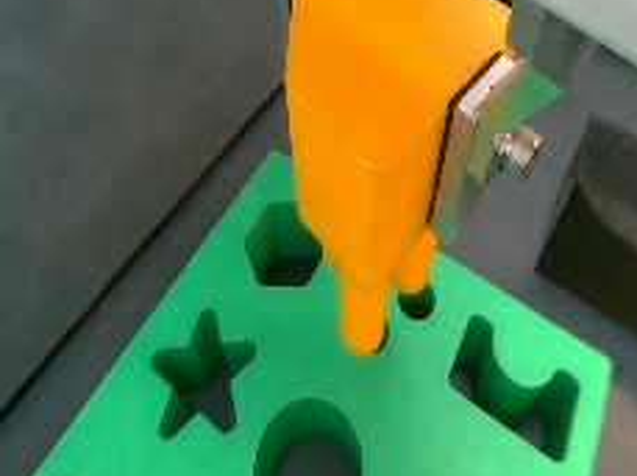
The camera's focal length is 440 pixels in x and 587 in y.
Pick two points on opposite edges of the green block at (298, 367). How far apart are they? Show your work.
Real size ≈ 26.5 cm
Edges: (115, 367), (607, 367)
Apparent size = 607 - 115 = 492 px
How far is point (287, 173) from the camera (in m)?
0.30
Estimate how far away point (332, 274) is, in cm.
26.0
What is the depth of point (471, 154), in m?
0.11
